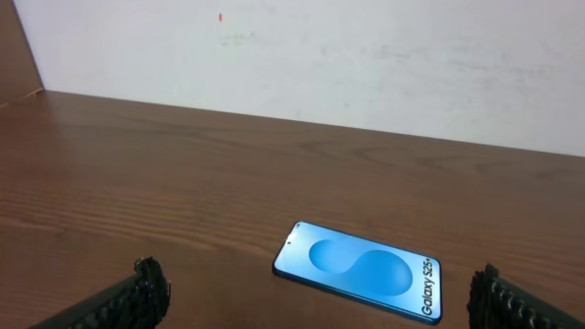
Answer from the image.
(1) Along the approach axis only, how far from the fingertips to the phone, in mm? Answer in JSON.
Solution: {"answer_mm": 165}
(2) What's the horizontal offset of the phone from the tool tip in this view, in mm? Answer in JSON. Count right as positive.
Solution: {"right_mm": 56}
